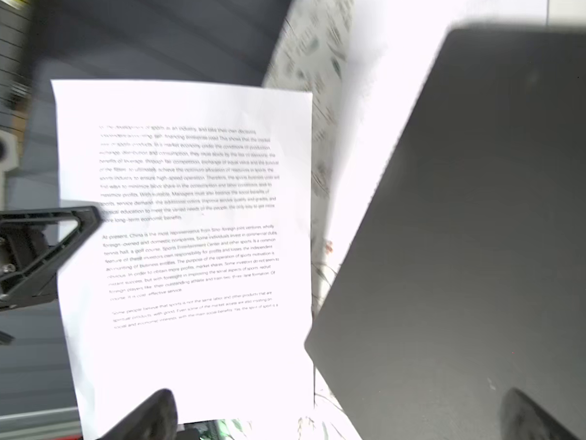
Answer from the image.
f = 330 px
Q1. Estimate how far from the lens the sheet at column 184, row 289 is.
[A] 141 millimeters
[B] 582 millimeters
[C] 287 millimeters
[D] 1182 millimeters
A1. C

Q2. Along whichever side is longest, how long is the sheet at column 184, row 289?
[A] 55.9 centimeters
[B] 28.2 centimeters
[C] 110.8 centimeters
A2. B

